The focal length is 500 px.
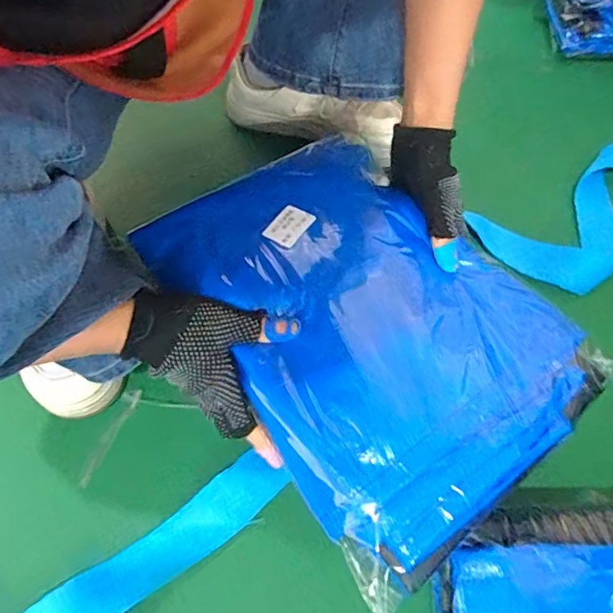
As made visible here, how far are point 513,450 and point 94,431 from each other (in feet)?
1.196

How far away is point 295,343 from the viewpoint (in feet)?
1.232

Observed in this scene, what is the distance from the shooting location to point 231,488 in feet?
1.476

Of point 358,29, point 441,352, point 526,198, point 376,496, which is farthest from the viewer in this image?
point 526,198

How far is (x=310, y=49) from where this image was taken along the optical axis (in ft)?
1.695

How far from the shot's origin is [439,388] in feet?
1.173

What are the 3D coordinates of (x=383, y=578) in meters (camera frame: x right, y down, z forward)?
(0.049, 0.173, 0.329)

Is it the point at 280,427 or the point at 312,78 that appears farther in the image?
the point at 312,78

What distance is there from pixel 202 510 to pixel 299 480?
140mm

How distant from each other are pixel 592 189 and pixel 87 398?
0.611 m

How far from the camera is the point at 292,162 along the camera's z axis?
494 mm

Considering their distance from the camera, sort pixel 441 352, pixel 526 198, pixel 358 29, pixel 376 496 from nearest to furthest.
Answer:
pixel 376 496
pixel 441 352
pixel 358 29
pixel 526 198

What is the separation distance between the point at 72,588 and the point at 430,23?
52.1cm

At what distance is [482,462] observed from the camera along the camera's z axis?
1.123 ft

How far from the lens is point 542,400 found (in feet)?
1.194

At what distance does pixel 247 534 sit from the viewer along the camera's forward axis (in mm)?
444

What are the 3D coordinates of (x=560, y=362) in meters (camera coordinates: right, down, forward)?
(0.193, 0.042, 0.383)

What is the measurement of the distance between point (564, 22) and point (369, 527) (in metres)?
0.704

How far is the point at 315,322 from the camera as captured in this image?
15.07 inches

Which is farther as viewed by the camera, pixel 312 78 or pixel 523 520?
pixel 312 78

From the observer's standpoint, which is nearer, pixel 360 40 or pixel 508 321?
pixel 508 321

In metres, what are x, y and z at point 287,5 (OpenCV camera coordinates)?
(-0.019, -0.305, 0.498)

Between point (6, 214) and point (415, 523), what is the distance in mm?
292
